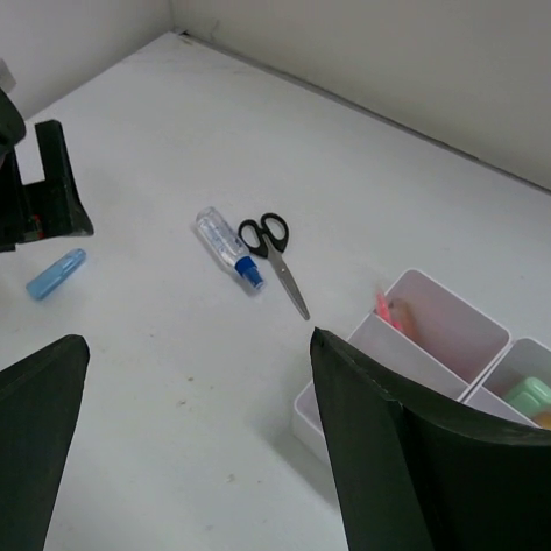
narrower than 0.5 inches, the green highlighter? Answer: No.
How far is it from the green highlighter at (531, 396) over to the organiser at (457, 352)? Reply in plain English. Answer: Estimated: 2.9 inches.
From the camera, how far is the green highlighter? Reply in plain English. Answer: Maybe 13.3 inches.
